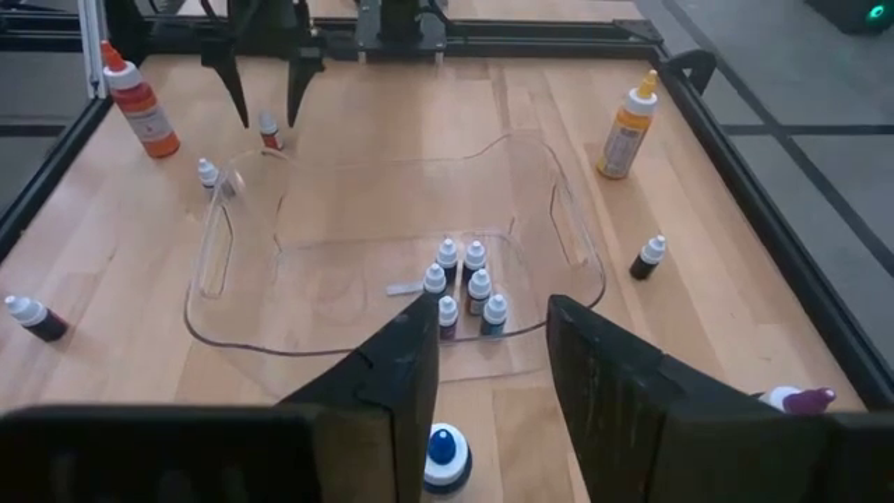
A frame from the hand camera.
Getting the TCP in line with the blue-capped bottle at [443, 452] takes 1 cm left and 12 cm down.
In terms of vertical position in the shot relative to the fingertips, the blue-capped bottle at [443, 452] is further down.
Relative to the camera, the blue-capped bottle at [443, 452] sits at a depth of 23 cm.
